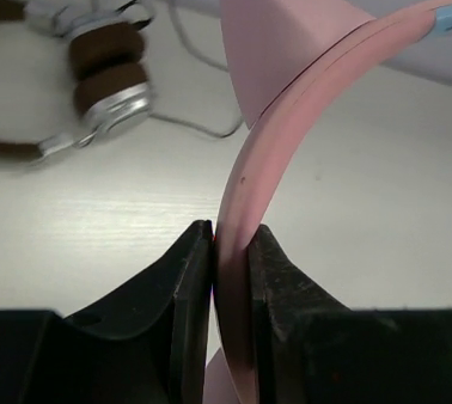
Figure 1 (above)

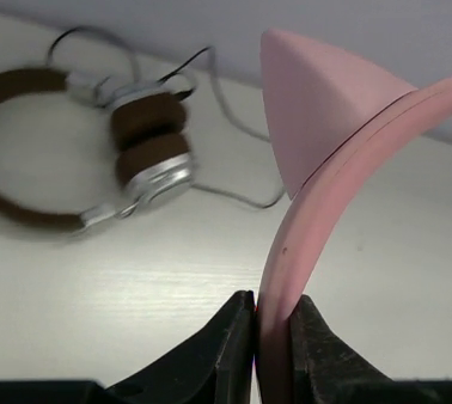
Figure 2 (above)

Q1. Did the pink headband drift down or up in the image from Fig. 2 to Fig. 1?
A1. Up

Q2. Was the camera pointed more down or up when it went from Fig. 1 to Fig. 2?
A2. Up

